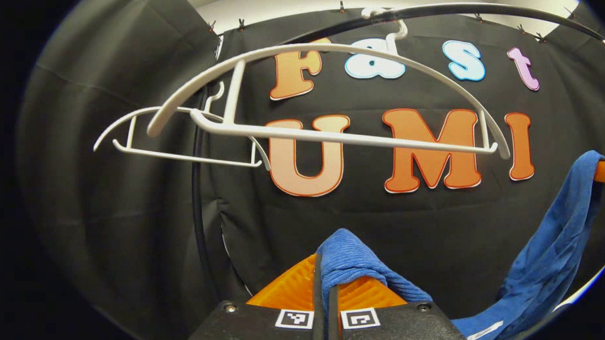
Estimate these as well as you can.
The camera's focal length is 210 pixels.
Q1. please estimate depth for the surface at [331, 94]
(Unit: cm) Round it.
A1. About 69 centimetres from the camera.

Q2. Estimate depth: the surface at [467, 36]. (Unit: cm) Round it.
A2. Maybe 51 centimetres.

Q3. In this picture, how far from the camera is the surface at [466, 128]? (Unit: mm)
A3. 527 millimetres or so.

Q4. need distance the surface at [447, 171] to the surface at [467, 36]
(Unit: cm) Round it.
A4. Approximately 72 centimetres.

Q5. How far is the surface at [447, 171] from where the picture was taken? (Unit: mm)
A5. It's roughly 575 millimetres from the lens.

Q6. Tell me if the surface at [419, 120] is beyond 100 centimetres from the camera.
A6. No

